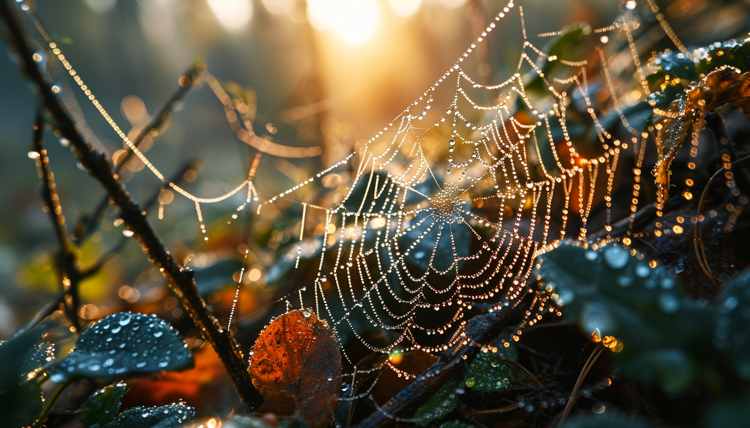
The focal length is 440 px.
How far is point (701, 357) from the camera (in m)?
0.097
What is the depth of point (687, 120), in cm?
16.4
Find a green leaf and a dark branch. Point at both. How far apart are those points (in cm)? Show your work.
Green leaf: at (633, 311), depth ≈ 10.3 cm
Dark branch: at (59, 226), depth ≈ 18.7 cm
Offset in the image plane ≈ 19.3 cm
Depth offset = 18.7 - 10.3 = 8.4 cm
Straight-line distance = √(offset in the image plane² + depth offset²) = √(19.3² + 8.4²) = 21.0 cm
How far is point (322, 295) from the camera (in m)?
0.205
